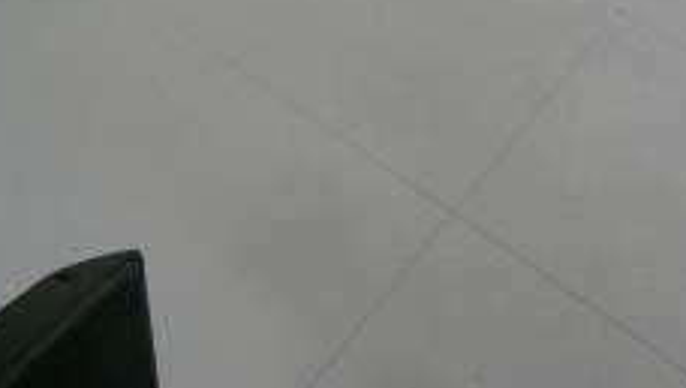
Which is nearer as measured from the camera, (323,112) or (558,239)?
(558,239)

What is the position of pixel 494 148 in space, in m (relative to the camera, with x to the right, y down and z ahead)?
(0.048, -0.014, 0.202)

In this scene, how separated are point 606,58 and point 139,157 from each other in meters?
0.155

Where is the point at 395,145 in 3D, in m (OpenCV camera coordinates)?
(0.017, -0.015, 0.207)

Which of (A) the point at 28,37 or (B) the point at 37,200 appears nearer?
(B) the point at 37,200

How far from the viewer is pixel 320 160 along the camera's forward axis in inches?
8.22

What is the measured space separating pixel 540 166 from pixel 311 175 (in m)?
0.071

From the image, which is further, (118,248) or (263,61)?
(263,61)

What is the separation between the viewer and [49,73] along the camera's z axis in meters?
0.239

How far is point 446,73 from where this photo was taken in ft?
0.708

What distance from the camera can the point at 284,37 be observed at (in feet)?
0.759

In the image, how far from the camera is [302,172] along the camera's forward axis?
0.682 ft

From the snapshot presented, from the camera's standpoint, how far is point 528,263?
18.5 centimetres

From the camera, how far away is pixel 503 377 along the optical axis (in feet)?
0.564

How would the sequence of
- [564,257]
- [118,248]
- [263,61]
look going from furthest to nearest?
1. [263,61]
2. [118,248]
3. [564,257]

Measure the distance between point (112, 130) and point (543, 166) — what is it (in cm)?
14.0

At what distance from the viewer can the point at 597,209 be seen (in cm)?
18.8

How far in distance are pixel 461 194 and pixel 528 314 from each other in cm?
4.2

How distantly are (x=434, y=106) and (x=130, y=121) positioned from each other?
3.95 inches

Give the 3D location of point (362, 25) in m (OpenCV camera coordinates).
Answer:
(0.007, -0.057, 0.229)

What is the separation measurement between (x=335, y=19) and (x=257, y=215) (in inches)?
2.99

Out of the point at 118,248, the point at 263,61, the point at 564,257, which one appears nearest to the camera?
the point at 564,257

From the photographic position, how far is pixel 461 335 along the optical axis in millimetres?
178
